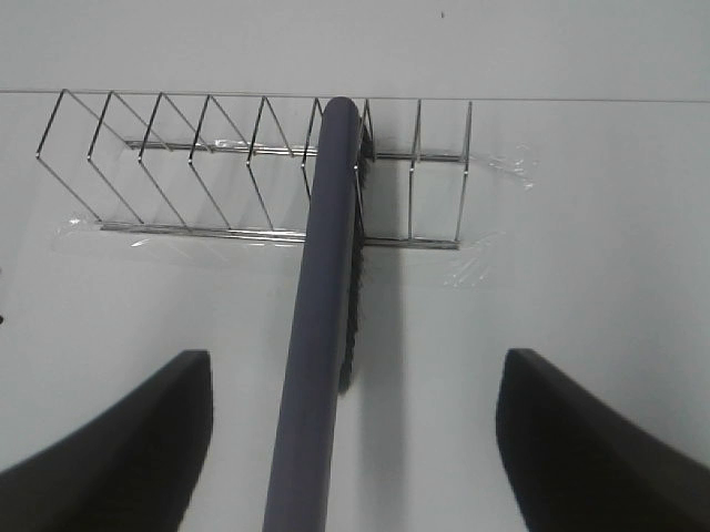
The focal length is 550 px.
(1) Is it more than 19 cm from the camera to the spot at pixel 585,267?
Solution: Yes.
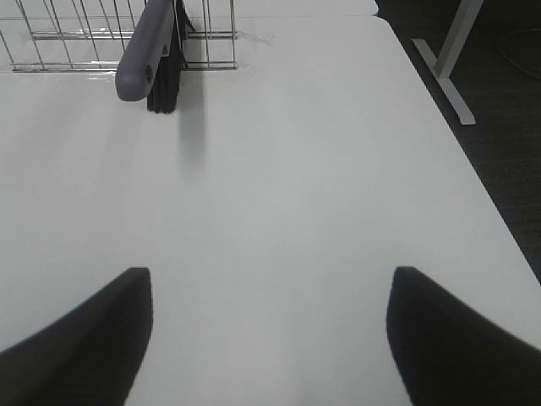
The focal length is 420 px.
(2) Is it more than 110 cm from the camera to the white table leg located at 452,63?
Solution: Yes.
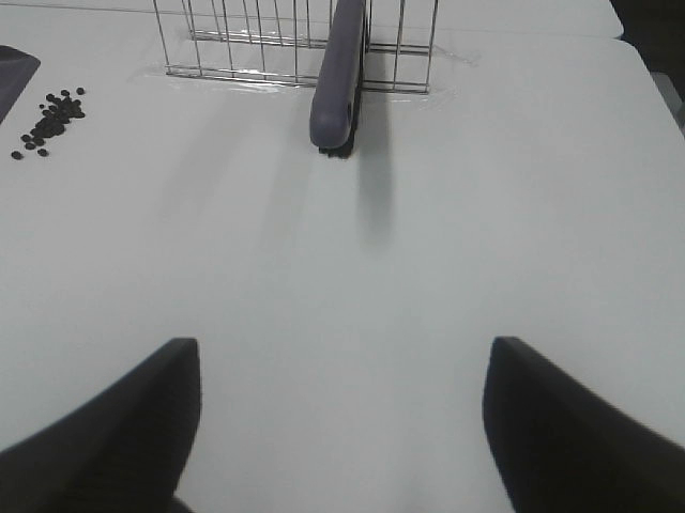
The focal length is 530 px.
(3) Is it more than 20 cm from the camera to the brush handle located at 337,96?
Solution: Yes.
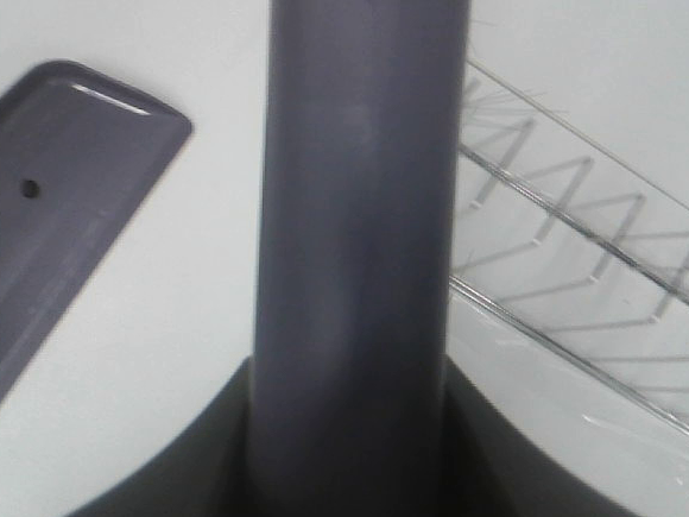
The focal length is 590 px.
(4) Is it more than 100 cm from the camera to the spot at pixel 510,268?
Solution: No.
